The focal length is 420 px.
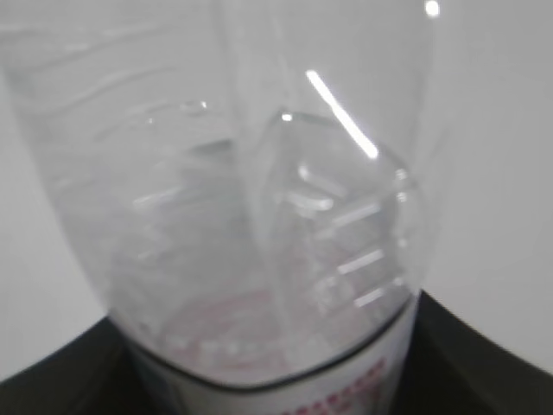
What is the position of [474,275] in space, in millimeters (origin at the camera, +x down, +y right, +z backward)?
(55, 128, -279)

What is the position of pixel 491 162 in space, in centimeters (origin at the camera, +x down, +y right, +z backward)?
(-2.0, 15.0, -30.2)

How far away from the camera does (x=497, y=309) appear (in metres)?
0.271

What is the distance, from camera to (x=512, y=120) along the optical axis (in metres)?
0.312

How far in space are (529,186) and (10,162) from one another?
0.368 metres

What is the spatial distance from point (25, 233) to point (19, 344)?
74 millimetres

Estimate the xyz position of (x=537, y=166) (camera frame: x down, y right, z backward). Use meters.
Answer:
(-0.018, 0.181, -0.299)

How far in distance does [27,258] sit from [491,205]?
1.046 feet

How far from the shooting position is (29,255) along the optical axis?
11.50 inches

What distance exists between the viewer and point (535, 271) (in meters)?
0.280

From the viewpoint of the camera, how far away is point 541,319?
10.60 inches

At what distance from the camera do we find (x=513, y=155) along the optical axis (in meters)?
0.303

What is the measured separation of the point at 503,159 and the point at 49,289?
32.6cm

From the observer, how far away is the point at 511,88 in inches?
12.33

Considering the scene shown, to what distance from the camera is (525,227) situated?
11.34 inches

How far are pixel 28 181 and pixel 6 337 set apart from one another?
107mm

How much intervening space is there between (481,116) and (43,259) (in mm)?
326

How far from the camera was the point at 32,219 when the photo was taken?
0.299 m
